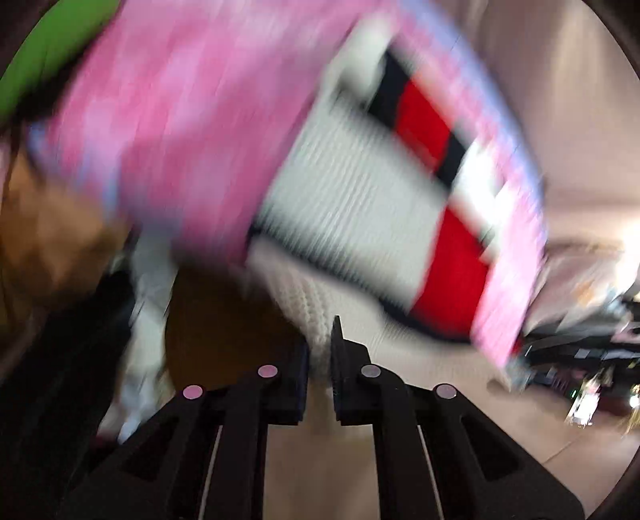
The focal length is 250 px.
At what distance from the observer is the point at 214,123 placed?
0.497 ft

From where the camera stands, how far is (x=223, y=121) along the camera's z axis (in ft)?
0.509

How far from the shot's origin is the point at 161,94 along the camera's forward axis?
0.428ft

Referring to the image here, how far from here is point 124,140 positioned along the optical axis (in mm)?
115

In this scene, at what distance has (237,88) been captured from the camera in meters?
0.163

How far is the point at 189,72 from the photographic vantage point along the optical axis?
0.142 metres

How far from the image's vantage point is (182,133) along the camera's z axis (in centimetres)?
13.9

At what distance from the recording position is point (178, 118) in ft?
0.452

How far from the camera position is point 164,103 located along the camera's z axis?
132 millimetres
